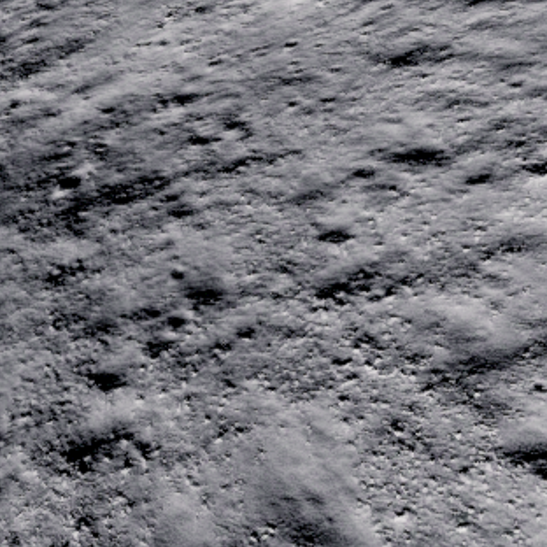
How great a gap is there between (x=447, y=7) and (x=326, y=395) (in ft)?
29.5

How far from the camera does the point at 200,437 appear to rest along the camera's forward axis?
7.53m

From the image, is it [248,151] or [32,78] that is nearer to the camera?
[248,151]

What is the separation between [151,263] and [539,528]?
6.93 meters

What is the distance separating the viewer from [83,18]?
2309 cm

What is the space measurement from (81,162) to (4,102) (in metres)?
8.05

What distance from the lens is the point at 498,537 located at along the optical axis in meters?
5.70

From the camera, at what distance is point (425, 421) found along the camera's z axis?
6597mm

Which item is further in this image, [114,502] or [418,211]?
[418,211]

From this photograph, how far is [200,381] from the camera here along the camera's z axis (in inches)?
319

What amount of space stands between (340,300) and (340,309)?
0.48ft

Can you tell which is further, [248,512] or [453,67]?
[453,67]

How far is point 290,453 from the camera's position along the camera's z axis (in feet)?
22.8

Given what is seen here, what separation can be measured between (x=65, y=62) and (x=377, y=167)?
50.7 ft

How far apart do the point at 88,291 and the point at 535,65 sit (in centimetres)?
883

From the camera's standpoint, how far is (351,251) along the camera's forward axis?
8.53 meters

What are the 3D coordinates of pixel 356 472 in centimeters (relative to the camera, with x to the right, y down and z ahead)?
(88, 209, 654)

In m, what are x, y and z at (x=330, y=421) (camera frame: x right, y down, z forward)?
(0.65, 1.69, 7.02)

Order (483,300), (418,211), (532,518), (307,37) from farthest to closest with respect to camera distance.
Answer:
(307,37)
(418,211)
(483,300)
(532,518)

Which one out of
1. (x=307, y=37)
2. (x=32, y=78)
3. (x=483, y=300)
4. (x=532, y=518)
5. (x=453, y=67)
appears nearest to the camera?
(x=532, y=518)

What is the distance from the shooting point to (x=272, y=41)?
14187 millimetres

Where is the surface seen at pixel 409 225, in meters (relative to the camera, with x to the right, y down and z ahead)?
(1.99, -0.77, 8.40)

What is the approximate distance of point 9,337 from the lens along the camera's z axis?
10.3m
